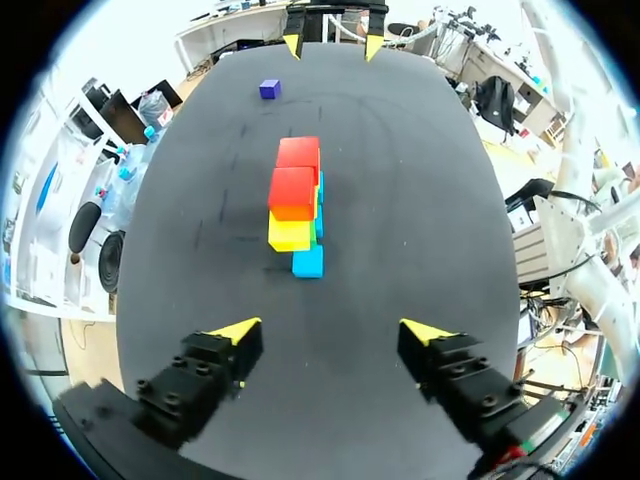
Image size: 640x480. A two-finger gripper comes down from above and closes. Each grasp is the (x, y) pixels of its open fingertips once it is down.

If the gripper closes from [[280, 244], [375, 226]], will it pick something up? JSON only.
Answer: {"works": false, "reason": "slips"}

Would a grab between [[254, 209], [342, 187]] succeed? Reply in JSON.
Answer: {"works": true}

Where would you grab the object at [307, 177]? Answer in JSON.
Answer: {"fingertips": [[266, 196], [330, 201]]}

